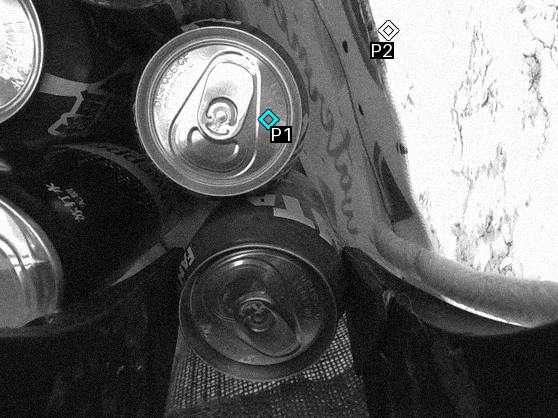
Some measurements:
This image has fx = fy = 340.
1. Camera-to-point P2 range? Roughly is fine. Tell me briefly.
Maybe 0.22 metres.
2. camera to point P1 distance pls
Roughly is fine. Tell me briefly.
About 0.12 metres from the camera.
